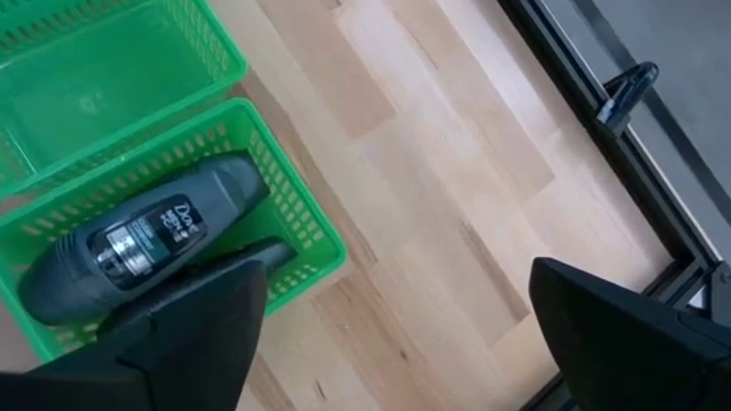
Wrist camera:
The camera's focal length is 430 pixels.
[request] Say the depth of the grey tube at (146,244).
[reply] 0.206 m
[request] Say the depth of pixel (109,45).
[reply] 0.285 m
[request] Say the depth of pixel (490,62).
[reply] 0.355 m
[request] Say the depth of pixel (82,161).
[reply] 0.223 m
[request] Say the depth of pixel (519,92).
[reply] 0.355 m
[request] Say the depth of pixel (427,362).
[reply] 0.295 m
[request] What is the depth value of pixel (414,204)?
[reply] 0.316 m
